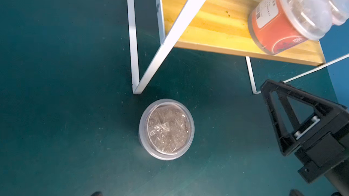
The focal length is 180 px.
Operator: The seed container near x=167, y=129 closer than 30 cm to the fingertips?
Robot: Yes.
